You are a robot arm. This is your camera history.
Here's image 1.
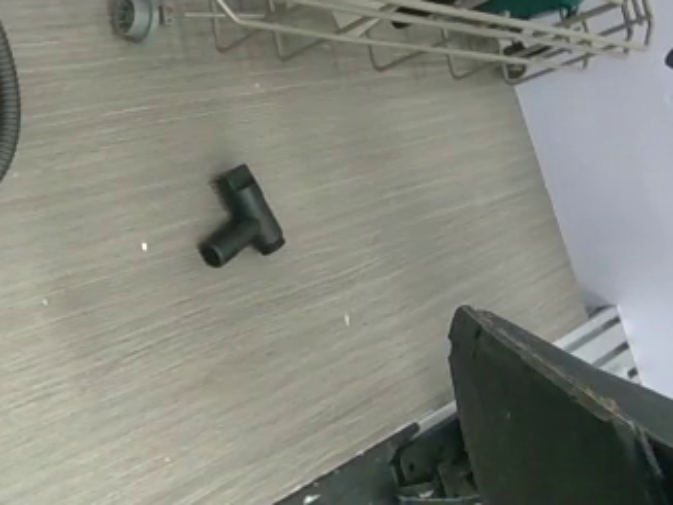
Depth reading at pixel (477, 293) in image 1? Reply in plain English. The camera sees pixel (477, 293) in image 1 at a depth of 763 millimetres.
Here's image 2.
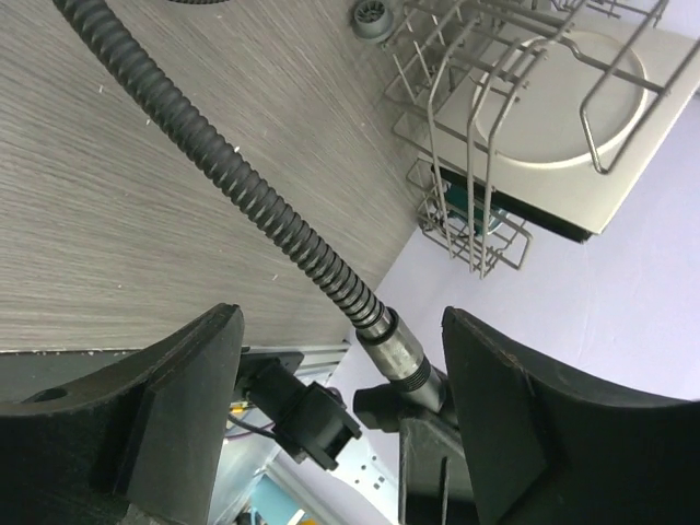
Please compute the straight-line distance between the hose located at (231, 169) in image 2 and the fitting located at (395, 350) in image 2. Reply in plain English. Measured point to point, the hose located at (231, 169) in image 2 and the fitting located at (395, 350) in image 2 are 93 millimetres apart.
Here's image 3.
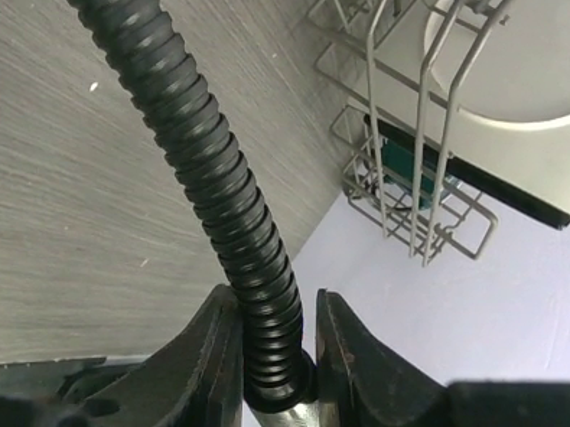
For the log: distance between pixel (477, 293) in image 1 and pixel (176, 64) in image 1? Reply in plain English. The distance of pixel (477, 293) in image 1 from pixel (176, 64) in image 1 is about 357 millimetres.
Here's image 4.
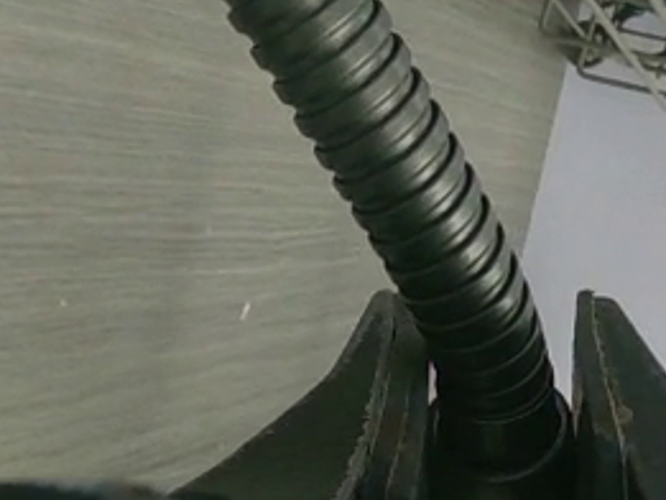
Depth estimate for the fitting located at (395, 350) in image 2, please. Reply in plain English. In camera coordinates, the fitting located at (395, 350) in image 2 has a depth of 169 millimetres.
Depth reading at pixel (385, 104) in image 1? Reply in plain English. The distance from the camera to pixel (385, 104) in image 1 is 723 millimetres.
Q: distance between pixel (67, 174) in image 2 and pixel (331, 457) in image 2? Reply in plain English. The segment joining pixel (67, 174) in image 2 and pixel (331, 457) in image 2 has a length of 404 millimetres.
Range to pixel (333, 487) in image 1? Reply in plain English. Measured from the camera, pixel (333, 487) in image 1 is 589 millimetres away.
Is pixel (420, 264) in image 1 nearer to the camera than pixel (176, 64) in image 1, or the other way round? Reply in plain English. Checking pixel (176, 64) in image 1 against pixel (420, 264) in image 1, the one with less depth is pixel (176, 64) in image 1.
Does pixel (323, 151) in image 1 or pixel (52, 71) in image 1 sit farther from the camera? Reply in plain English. Between pixel (323, 151) in image 1 and pixel (52, 71) in image 1, the one lying at greater depth is pixel (323, 151) in image 1.
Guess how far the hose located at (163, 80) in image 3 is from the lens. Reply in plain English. The depth of the hose located at (163, 80) in image 3 is 100 millimetres.
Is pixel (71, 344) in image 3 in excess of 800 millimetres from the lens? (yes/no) no
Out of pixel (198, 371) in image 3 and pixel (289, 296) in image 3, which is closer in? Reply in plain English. In the depth comparison of pixel (198, 371) in image 3 and pixel (289, 296) in image 3, the closer one is pixel (198, 371) in image 3.
